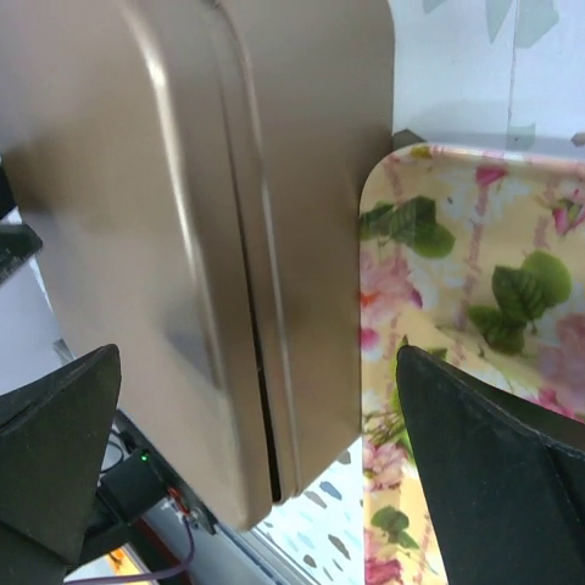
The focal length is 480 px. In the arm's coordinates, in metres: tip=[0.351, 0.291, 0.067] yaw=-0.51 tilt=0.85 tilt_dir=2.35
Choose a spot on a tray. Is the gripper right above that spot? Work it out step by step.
Tray: at (500, 256)
Where the gripper would land: (257, 357)
Error right in the image ≈ 0.043 m
Error up in the image ≈ 0.036 m
Image right, in the arm's axes = (cos(yaw), sin(yaw)) = (cos(-0.51), sin(-0.51)) = (0.873, -0.488)
Image up, in the arm's axes = (-sin(yaw), cos(yaw)) = (0.488, 0.873)
Move = error right · image right + error up · image up = 0.043 · (0.873, -0.488) + 0.036 · (0.488, 0.873) = (0.055, 0.010) m
Target = tip + move = (0.351, 0.291) + (0.055, 0.010) = (0.406, 0.301) m
Distance to move = √(0.055² + 0.010²) = 0.056 m
Lined up (within 0.02 m)? 0.056 ≥ 0.02, so no
